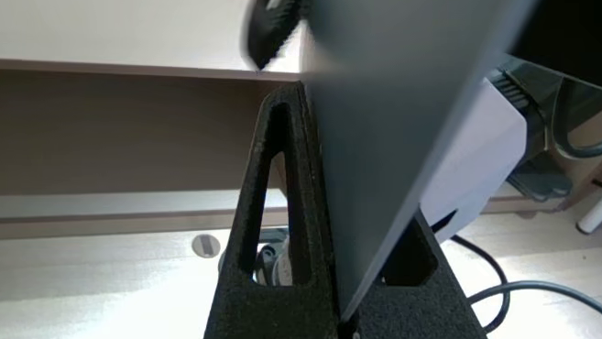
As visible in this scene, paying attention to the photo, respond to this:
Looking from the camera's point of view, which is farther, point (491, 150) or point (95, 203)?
point (95, 203)

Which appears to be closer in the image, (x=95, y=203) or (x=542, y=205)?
(x=95, y=203)

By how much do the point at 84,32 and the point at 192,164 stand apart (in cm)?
42.1

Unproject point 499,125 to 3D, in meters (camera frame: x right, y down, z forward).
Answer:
(0.113, -0.026, 0.349)

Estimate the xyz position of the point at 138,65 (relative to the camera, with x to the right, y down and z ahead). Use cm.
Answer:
(-21.4, -13.7, 76.1)

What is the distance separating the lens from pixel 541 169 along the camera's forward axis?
1.38 metres

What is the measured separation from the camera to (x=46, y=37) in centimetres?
74.6

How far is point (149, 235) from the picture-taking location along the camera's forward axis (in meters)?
1.04

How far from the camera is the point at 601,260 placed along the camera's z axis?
1.36m

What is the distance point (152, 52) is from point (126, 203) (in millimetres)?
336

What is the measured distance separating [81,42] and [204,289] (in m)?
0.46

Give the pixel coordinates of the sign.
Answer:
[430,20]

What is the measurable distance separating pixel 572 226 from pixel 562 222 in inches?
1.03

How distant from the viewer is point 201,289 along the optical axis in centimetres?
100.9

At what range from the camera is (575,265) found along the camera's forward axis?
1323 millimetres

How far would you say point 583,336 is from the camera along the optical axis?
119.2 centimetres

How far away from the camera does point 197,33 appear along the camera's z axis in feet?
2.84

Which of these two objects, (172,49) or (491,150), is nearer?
(491,150)
